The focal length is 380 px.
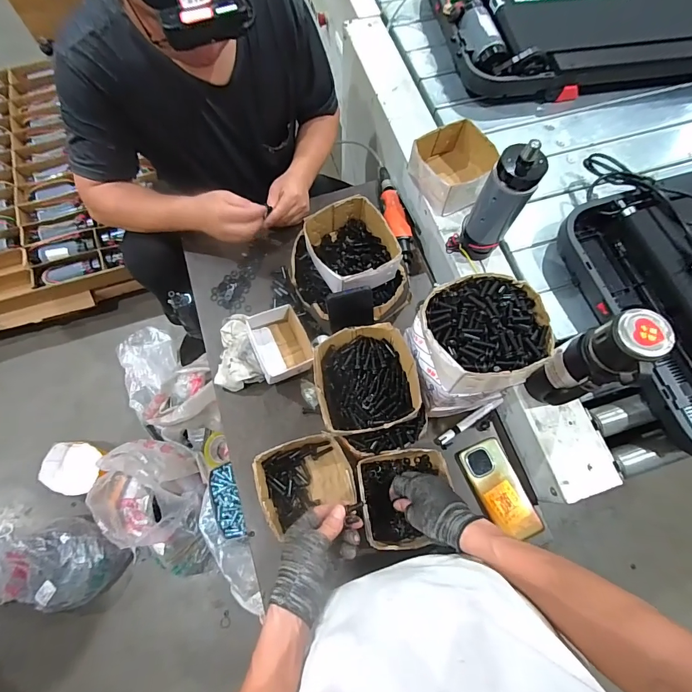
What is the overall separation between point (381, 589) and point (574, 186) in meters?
0.829

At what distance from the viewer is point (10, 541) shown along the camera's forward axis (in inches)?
39.98

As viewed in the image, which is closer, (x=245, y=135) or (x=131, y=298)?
(x=245, y=135)

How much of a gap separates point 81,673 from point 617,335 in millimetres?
1578

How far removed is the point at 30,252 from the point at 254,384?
1.180 m

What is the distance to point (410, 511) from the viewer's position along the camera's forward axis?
0.556m

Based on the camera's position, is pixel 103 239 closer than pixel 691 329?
No

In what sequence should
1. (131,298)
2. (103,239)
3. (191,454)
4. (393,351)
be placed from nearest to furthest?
1. (393,351)
2. (191,454)
3. (103,239)
4. (131,298)

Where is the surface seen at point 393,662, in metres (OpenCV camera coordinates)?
(0.040, 0.263, 0.316)

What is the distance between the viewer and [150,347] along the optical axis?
1.315m

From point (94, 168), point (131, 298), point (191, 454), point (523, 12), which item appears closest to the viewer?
point (94, 168)

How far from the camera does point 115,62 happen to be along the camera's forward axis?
2.175ft

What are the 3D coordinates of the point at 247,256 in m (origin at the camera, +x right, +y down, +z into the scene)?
(-0.211, -0.192, 0.816)

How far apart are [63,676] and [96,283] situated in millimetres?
1215

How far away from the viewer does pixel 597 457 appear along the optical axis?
622 mm

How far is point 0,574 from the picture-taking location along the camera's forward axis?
3.565 ft

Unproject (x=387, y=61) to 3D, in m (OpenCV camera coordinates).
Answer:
(0.100, -0.689, 0.919)

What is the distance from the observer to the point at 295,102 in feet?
2.709

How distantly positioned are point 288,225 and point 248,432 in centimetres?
43.4

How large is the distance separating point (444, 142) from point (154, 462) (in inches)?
42.63

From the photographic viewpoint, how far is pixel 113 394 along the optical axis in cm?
143.6

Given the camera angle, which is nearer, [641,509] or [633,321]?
[633,321]

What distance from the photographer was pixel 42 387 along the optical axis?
1334mm
